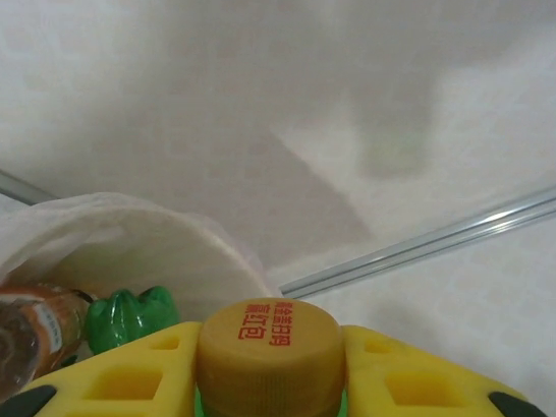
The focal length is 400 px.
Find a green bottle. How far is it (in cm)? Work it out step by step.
Location: (122, 318)
Edges: (86, 330), (171, 298)
Apparent size = √((171 − 86)² + (330 − 298)²) = 91 px
Real size ≈ 5.8 cm
Depth = focal length × real size ÷ apparent size = 400 × 5.8 ÷ 91 = 25.5 cm
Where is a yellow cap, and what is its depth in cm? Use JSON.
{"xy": [270, 352], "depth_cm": 7.5}
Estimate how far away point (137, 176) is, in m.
0.532
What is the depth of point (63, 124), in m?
0.446
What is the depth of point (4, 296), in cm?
21.2
